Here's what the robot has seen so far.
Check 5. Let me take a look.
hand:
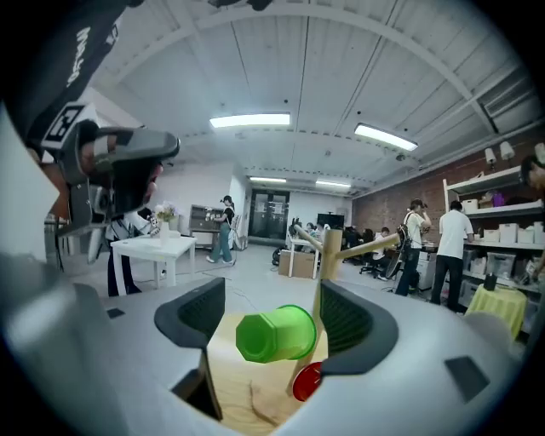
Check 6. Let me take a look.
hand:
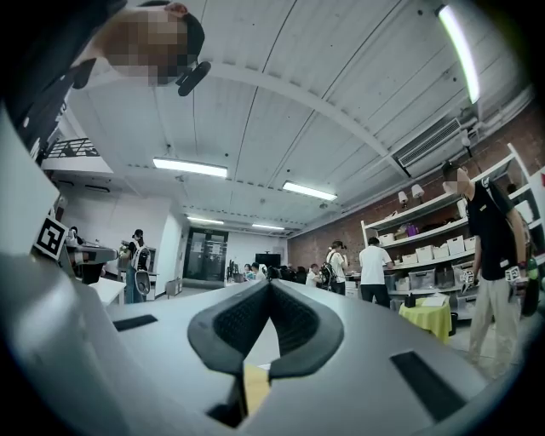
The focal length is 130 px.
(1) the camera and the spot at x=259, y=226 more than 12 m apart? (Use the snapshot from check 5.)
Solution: no
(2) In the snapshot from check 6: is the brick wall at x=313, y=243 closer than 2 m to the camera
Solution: no
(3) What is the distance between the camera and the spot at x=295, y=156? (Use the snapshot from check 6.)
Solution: 2.10 m
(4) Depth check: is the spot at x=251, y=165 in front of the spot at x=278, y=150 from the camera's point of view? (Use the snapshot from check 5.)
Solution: no
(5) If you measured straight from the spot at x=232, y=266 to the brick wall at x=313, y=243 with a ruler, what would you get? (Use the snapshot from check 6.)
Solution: 3.24 m
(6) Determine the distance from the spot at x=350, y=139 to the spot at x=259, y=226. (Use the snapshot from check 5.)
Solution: 4.54 m
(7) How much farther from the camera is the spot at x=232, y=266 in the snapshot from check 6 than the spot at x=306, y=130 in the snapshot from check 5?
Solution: 0.76 m
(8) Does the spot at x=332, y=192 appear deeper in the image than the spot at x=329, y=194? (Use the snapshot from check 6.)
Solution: yes
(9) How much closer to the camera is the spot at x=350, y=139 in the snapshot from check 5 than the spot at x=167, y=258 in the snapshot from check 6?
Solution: 1.03 m
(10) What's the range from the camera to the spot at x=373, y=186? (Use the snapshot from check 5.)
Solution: 4.05 m
